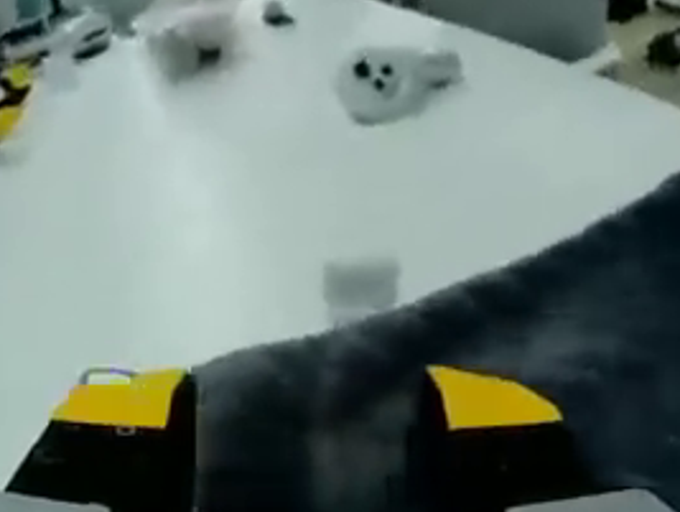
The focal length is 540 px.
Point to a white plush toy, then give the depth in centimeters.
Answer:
(396,77), 43.4 centimeters

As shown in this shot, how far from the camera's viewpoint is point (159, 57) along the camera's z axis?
0.700 metres

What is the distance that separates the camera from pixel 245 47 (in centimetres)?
78.4

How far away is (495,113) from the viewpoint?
0.409 m

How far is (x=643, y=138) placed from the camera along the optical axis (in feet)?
1.078

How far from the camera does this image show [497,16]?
83.9 cm

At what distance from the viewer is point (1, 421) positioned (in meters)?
0.220

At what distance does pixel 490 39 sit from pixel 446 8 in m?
0.431

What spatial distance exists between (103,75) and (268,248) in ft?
2.412

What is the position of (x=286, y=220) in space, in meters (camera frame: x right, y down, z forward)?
(-0.033, -0.022, 0.338)

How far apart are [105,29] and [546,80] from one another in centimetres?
114.9

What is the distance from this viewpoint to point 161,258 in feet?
1.068

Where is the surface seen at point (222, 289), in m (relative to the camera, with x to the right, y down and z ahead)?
(-0.063, 0.019, 0.289)

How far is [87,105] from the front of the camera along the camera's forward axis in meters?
0.692

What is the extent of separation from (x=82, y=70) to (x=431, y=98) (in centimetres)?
81.6

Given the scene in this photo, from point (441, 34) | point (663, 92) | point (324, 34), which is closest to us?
point (441, 34)

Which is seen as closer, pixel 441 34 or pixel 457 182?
pixel 457 182

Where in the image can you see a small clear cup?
[360,281]

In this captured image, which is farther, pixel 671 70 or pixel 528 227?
pixel 671 70
